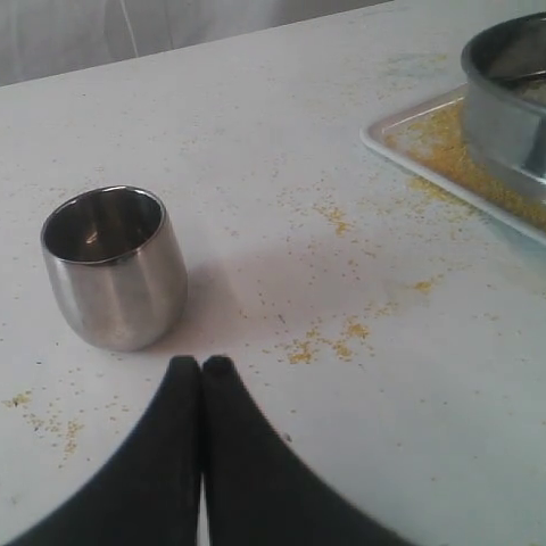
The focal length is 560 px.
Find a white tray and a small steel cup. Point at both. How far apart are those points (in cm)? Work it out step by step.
White tray: pixel (374, 135), depth ≈ 46.4 cm
Small steel cup: pixel (115, 264), depth ≈ 26.9 cm
Difference across the image ≈ 21.2 cm
Depth difference = 46.4 − 26.9 = 19.5 cm
Total distance = √(difference across the image² + depth difference²) = √(21.2² + 19.5²) = 28.8 cm
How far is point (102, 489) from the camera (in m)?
0.071
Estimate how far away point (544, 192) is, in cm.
31.2
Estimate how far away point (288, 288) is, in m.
0.341
